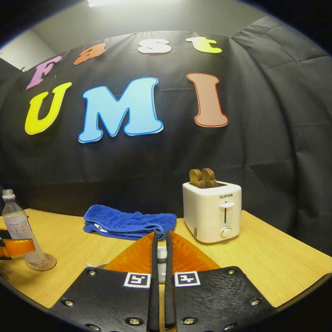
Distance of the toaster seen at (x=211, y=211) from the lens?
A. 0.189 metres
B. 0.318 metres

B. 0.318 metres

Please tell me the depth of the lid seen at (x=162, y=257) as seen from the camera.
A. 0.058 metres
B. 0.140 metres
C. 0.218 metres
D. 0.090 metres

D. 0.090 metres

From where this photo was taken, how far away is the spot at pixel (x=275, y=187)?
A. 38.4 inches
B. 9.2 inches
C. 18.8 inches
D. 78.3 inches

C. 18.8 inches

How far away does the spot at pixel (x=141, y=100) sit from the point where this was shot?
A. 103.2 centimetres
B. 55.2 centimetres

B. 55.2 centimetres

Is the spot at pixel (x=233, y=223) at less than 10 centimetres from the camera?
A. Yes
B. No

B. No

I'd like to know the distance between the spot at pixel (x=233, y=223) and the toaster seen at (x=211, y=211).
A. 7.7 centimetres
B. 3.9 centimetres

A. 7.7 centimetres

